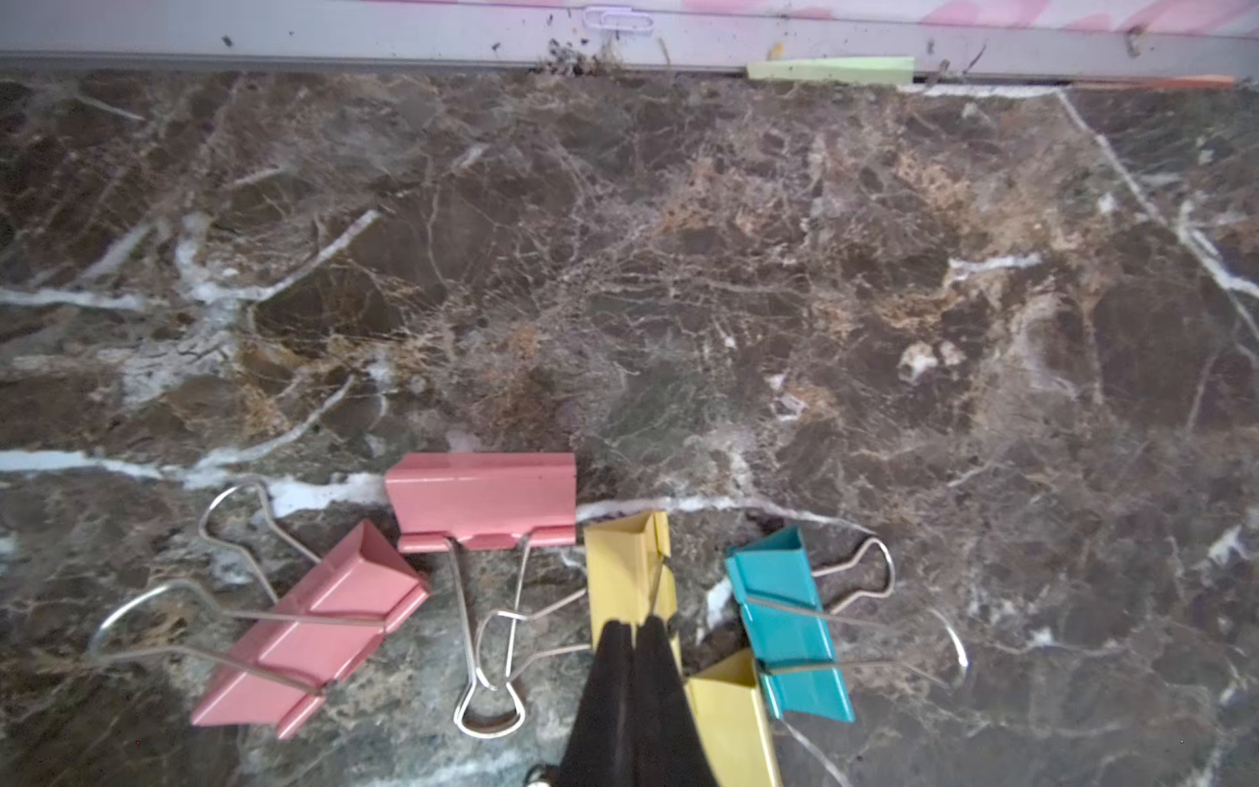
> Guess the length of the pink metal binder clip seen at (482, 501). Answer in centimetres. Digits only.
5.1
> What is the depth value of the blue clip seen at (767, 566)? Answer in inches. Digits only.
5.4
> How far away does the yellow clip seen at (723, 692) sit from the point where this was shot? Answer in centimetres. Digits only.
13.1
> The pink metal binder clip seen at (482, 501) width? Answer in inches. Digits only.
1.1
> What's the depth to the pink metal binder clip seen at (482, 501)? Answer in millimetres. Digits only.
125
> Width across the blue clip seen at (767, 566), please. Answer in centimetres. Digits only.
2.4
